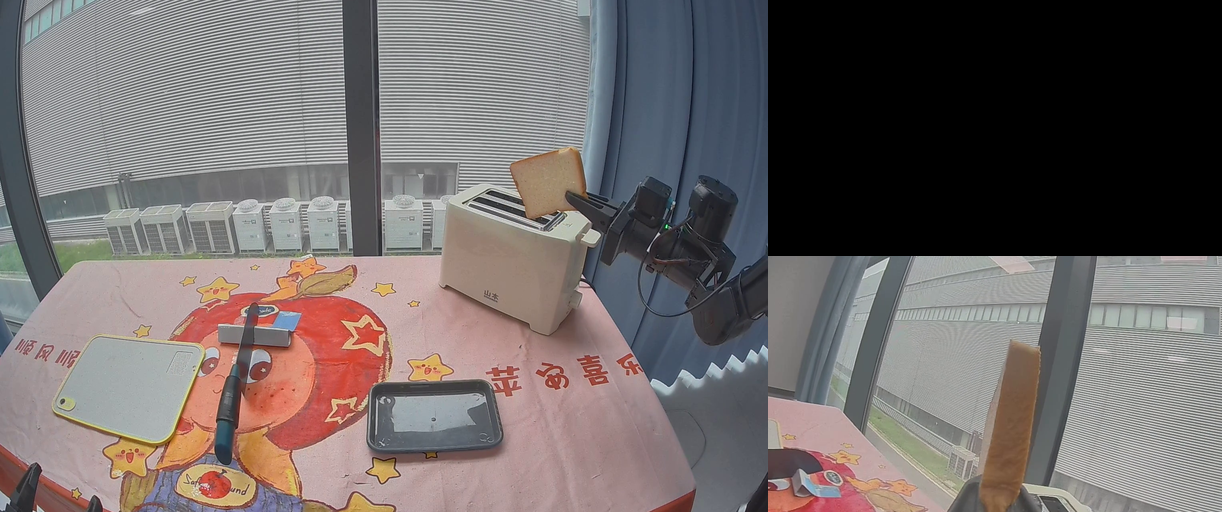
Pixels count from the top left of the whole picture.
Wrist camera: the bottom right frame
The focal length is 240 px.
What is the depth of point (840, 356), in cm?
210.2
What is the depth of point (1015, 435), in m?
0.075
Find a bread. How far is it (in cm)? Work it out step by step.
Location: (1009, 438)
Endpoints: (987, 450), (1028, 459)
Apparent size = √((1028 - 987)² + (459 - 450)²) = 42 px
Real size ≈ 1.4 cm
Distance = focal length × real size / apparent size = 240 × 1.4 / 42 = 8.0 cm
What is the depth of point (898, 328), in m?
1.611
